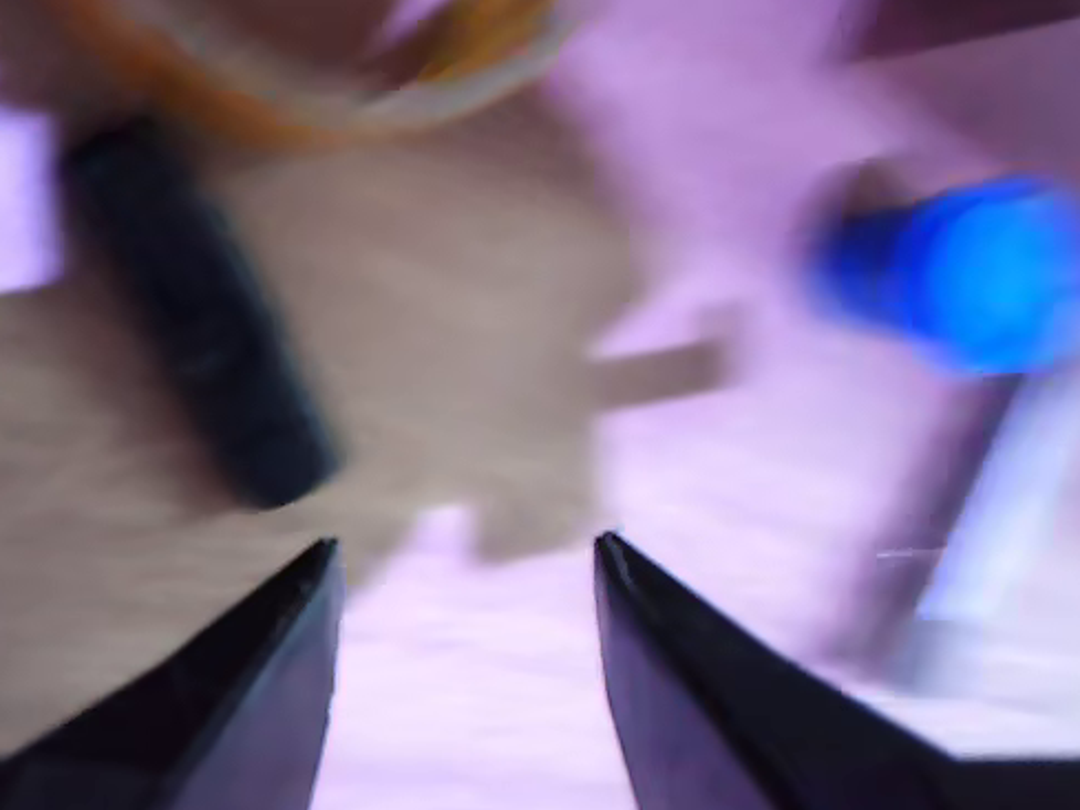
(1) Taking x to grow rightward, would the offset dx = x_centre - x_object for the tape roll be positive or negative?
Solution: positive
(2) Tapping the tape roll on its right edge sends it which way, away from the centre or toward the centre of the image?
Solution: away from the centre
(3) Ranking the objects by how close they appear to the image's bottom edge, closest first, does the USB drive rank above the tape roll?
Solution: yes
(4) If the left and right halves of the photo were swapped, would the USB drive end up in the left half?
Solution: no
